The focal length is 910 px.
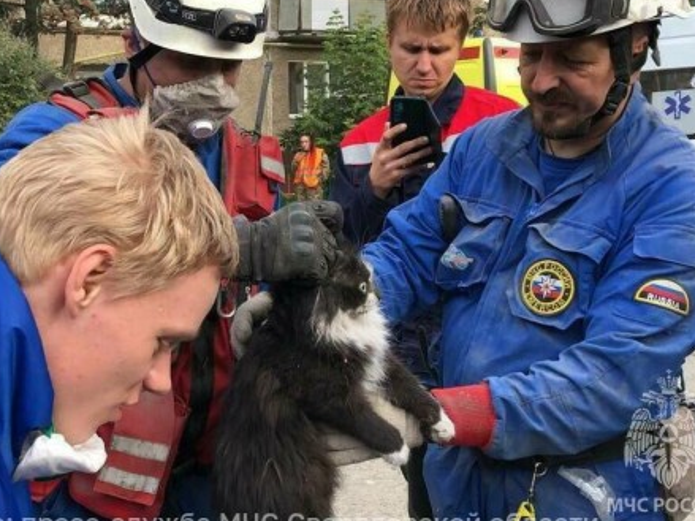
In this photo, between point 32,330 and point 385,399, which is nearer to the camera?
point 32,330

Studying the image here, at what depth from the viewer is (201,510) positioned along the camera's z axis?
2.38 m

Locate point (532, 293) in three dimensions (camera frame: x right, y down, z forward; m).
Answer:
(0.44, 0.08, 2.22)

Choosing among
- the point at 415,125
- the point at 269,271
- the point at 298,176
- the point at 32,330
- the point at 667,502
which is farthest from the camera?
the point at 298,176

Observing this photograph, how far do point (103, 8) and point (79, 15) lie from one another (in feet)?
1.95

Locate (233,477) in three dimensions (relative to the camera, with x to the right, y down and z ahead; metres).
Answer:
(-0.26, 0.50, 2.08)

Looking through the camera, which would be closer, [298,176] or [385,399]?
[385,399]

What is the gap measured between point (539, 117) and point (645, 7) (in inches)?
14.5

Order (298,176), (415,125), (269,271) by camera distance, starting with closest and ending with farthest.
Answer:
(269,271) < (415,125) < (298,176)

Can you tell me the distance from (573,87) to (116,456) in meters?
1.41

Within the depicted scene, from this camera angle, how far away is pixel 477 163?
100 inches

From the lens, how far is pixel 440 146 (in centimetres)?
335

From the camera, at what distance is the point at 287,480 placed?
2.04 metres

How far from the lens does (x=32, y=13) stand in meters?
20.1

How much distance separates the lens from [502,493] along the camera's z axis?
2.30 meters

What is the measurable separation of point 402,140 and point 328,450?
1527 millimetres

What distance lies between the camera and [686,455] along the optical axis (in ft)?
7.40

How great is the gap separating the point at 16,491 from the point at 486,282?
1.36 metres

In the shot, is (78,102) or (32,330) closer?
(32,330)

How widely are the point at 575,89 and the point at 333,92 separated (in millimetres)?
22705

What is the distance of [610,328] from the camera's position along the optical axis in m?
2.07

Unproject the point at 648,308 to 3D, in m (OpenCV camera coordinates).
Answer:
(0.65, 0.10, 2.05)

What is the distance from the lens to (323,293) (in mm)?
2085
